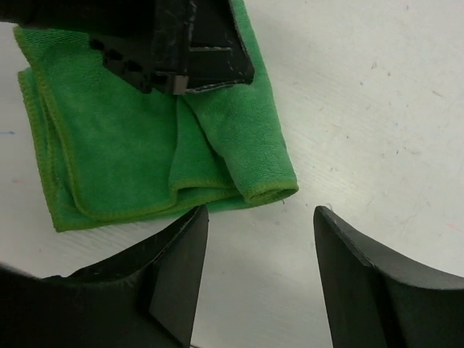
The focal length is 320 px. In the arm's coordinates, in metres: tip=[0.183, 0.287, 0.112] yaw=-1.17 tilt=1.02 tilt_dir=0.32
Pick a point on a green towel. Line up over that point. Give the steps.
Green towel: pixel (125, 155)
Spot straight below the gripper: (245, 216)
Error right in the picture ≈ -0.086 m
Error up in the picture ≈ 0.042 m
Picture right, in the arm's axes = (cos(yaw), sin(yaw)) = (cos(-1.17), sin(-1.17)) = (0.390, -0.921)
Picture up, in the arm's axes = (-sin(yaw), cos(yaw)) = (0.921, 0.390)
Move = error right × picture right + error up × picture up = -0.086 × (0.390, -0.921) + 0.042 × (0.921, 0.390) = (0.005, 0.096) m
Target = tip + move = (0.183, 0.287) + (0.005, 0.096) = (0.188, 0.383) m
Distance to move = √(0.005² + 0.096²) = 0.096 m
Lined up before the move (within 0.02 m)? 0.096 ≥ 0.02, so no
